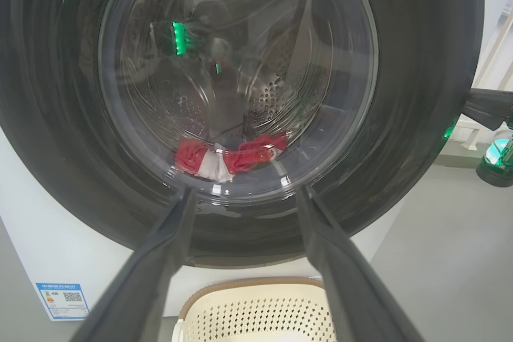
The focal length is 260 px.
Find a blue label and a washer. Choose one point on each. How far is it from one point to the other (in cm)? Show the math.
Blue label: pixel (62, 300), depth ≈ 44.3 cm
Washer: pixel (30, 232), depth ≈ 35.8 cm
Offset in the image plane ≈ 14.2 cm
Depth offset = 44.3 - 35.8 = 8.5 cm
Straight-line distance = √(offset in the image plane² + depth offset²) = √(14.2² + 8.5²) = 16.5 cm
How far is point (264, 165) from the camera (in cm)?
42.6
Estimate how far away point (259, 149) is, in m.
0.429
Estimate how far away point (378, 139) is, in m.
0.319
